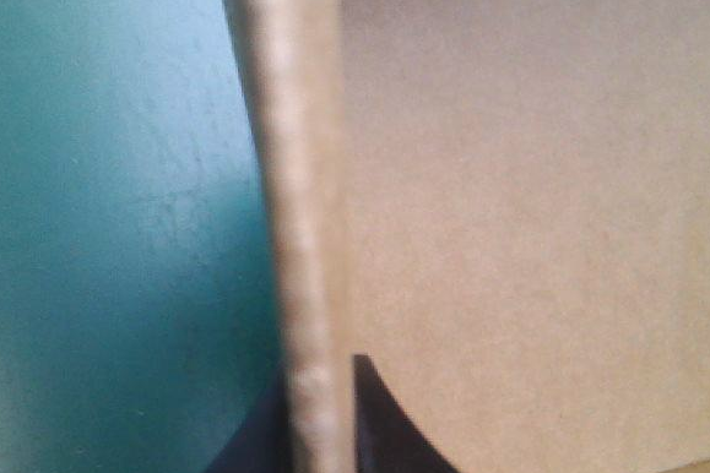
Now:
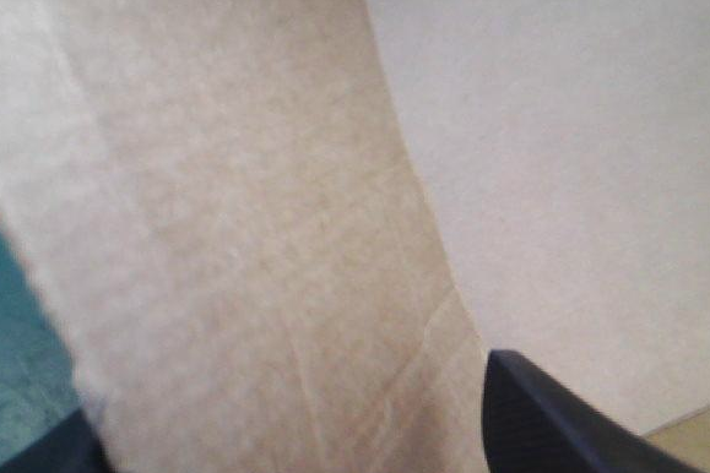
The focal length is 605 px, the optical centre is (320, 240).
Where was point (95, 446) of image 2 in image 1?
on the gripper
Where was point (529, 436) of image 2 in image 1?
on the gripper
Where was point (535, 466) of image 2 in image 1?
on the gripper
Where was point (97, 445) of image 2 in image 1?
on the gripper
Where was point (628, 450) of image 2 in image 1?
on the gripper
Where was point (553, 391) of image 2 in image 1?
on the gripper
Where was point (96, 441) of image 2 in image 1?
on the gripper
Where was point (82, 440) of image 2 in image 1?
on the gripper
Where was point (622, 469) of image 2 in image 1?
on the gripper
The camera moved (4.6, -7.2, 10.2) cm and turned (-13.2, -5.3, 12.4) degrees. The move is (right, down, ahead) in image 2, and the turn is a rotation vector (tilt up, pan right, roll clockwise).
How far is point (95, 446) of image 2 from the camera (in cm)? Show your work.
In image 1: it moves with the camera, so can't triangulate
Estimated depth ≈ 8.6 cm
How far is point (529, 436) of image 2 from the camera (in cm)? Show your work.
In image 1: it moves with the camera, so can't triangulate
Estimated depth ≈ 9.8 cm
